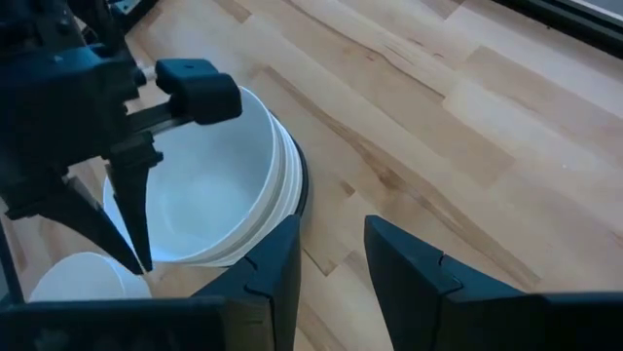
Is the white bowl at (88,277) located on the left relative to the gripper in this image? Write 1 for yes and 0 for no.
1
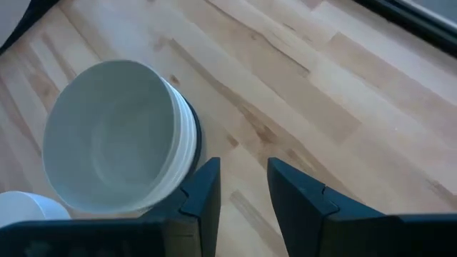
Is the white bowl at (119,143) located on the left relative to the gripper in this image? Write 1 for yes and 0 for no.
1
